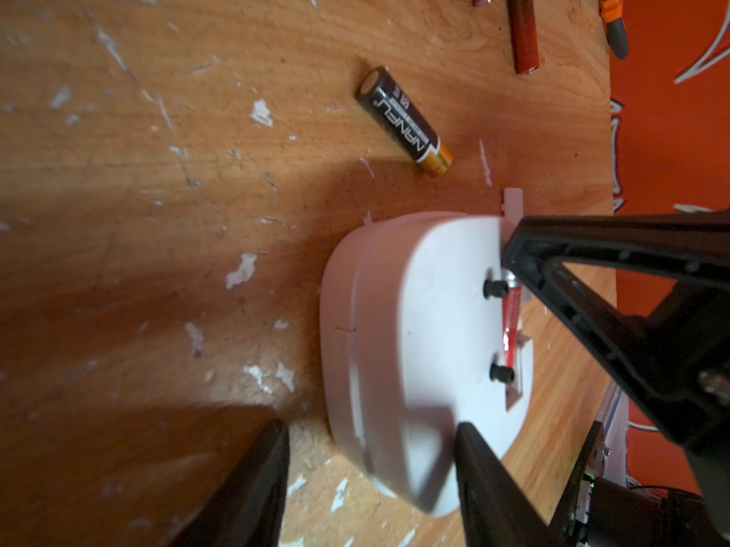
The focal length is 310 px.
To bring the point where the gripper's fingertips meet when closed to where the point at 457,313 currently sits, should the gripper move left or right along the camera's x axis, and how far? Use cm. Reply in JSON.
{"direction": "right", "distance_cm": 2.6}

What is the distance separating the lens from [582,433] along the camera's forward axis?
33.7 cm

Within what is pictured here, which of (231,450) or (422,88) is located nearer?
(231,450)

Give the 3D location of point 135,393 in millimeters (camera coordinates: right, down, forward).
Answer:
(-54, 26, 75)

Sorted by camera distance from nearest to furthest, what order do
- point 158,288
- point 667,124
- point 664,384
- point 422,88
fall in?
point 158,288 → point 664,384 → point 422,88 → point 667,124

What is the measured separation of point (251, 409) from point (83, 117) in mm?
79

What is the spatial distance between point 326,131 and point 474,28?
130 mm

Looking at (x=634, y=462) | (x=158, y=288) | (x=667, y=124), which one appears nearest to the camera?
(x=158, y=288)

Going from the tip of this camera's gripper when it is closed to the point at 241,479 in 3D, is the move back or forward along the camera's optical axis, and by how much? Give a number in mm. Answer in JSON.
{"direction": "back", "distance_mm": 22}

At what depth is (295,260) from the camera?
101 millimetres

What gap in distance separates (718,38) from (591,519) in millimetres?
570

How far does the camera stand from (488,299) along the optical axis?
107mm

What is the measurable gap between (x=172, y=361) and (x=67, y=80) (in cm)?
6.2

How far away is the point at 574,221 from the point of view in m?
0.10

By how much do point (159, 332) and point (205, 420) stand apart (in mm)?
26

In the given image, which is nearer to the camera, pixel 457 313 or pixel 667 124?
pixel 457 313

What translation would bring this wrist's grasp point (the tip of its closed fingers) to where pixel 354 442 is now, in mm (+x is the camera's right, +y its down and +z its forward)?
(-6, 1, -1)

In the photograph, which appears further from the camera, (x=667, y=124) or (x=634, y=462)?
(x=634, y=462)

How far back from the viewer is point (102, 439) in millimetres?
71

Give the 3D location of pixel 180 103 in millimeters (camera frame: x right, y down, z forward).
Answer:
(-47, -41, 78)

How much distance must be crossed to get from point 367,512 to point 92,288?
0.12m

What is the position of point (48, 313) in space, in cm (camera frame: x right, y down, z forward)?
(-6.5, 0.8, 6.5)

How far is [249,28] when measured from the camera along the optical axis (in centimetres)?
8.9

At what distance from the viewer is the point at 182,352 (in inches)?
3.19

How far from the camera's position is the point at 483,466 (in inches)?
2.97

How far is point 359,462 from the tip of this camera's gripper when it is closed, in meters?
0.009

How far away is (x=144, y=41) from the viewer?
2.87 inches
